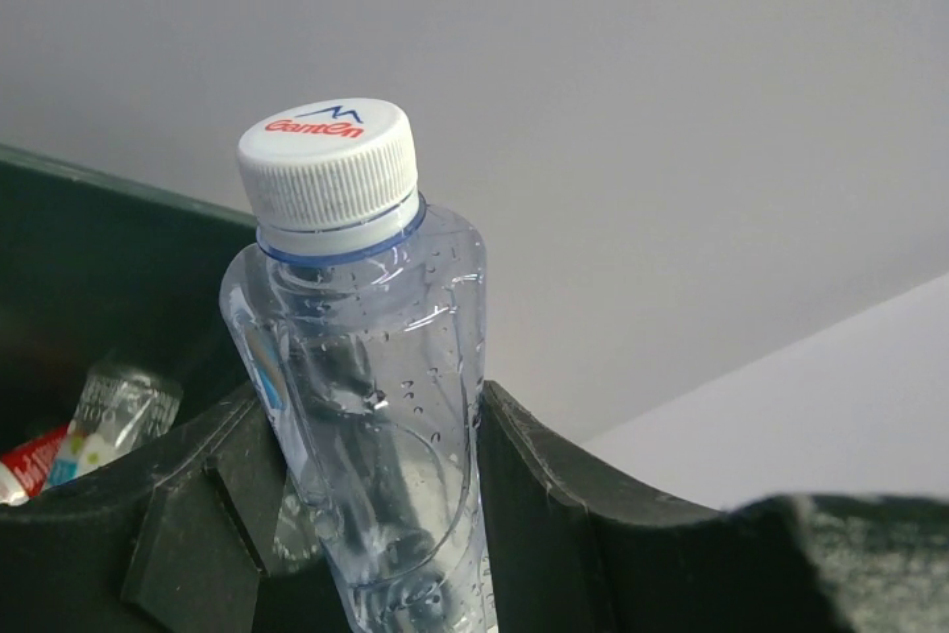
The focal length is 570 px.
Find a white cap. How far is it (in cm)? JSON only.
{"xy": [326, 158], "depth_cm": 9.1}
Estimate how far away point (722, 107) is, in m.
0.45
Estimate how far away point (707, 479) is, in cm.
93.1
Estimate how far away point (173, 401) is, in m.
0.40
